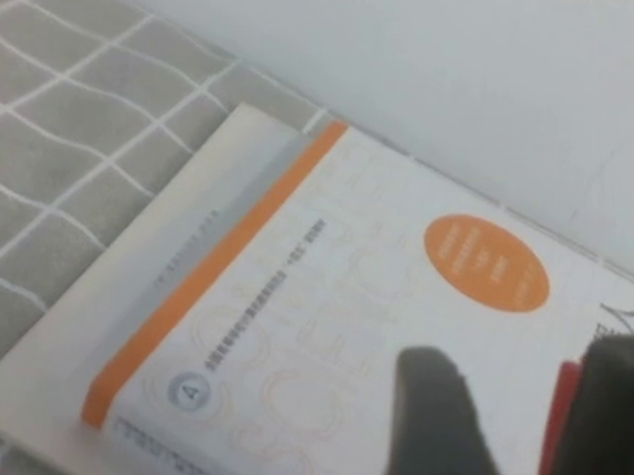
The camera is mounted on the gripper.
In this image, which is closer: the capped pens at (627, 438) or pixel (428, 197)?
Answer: It's the capped pens at (627, 438).
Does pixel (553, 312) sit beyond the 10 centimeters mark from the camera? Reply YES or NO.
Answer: YES
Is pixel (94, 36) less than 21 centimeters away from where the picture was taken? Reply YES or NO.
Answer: NO
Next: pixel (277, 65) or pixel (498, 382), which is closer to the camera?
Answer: Pixel (498, 382) is in front.
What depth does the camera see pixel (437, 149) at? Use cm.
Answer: I'd say 45.6 centimeters.
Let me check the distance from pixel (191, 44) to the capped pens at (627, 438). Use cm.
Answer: approx 35.4 centimeters
